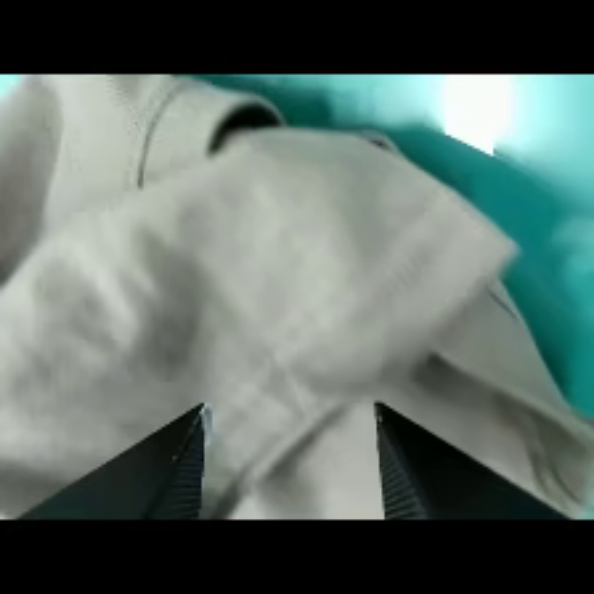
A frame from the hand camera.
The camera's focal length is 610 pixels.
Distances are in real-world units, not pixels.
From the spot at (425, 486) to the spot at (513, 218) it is 3.2in.
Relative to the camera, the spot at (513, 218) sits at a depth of 6.4in.
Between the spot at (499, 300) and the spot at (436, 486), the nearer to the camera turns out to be the spot at (436, 486).
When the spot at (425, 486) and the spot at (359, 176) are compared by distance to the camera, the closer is the spot at (425, 486).
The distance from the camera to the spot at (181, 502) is 5.6in.
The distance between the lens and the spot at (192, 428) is 5.9in.
